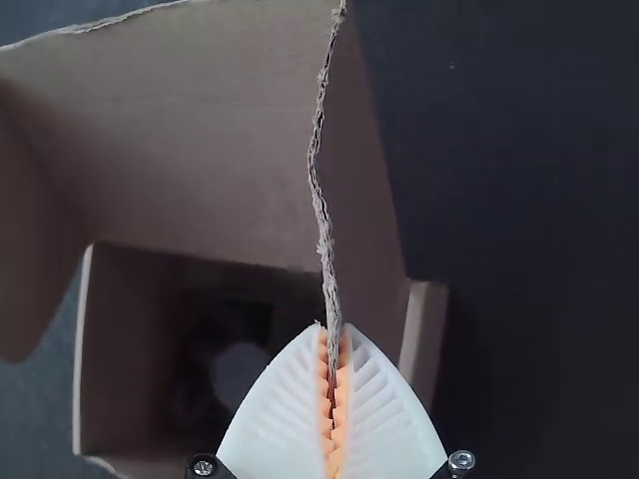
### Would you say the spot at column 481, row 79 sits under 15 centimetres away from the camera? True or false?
False.

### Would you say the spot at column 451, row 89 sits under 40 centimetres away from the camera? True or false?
True.

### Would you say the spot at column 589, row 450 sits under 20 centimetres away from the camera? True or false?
False.

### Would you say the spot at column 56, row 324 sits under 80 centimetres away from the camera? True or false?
True.

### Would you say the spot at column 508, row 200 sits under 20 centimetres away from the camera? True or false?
False.

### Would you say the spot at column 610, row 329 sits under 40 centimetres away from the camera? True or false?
True.

